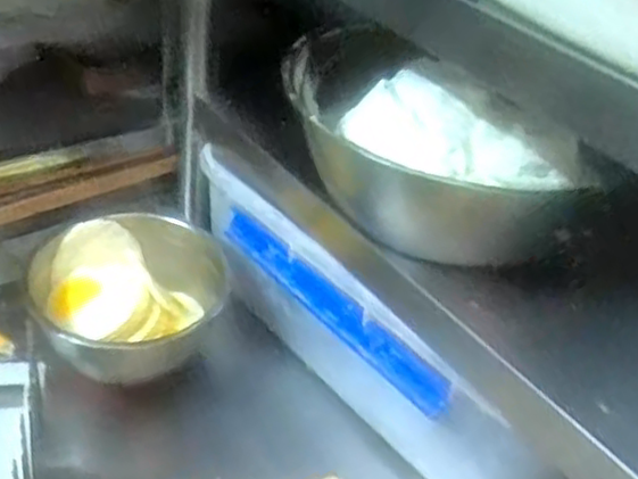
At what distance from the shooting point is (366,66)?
635 millimetres

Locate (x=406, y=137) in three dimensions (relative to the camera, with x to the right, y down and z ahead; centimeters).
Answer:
(6.2, -7.2, 55.6)

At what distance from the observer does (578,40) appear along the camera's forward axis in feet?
1.272

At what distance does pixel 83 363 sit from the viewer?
0.663m

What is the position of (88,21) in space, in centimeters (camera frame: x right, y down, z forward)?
(-24.0, -22.7, 80.4)

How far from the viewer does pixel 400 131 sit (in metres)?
0.559

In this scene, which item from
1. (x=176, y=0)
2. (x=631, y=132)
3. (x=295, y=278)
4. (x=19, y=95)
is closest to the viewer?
(x=631, y=132)

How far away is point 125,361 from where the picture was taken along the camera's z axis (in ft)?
2.210

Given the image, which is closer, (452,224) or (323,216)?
(452,224)

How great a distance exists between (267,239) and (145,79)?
0.331 meters

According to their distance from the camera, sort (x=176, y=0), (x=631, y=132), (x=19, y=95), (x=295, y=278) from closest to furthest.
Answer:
(x=631, y=132)
(x=295, y=278)
(x=176, y=0)
(x=19, y=95)

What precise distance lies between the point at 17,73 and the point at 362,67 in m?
0.427

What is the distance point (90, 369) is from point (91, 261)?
0.103m

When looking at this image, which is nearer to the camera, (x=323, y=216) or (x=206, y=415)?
(x=206, y=415)

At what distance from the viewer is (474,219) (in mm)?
537

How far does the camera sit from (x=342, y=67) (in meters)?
0.637

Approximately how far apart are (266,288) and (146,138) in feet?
0.650

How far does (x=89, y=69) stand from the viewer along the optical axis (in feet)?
2.879

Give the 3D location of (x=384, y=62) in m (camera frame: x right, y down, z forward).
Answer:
(0.053, -0.142, 0.630)

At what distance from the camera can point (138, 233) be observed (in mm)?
732

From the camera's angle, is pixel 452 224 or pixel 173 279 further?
pixel 173 279

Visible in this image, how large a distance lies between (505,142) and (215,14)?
0.304 metres

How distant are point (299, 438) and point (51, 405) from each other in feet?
0.709
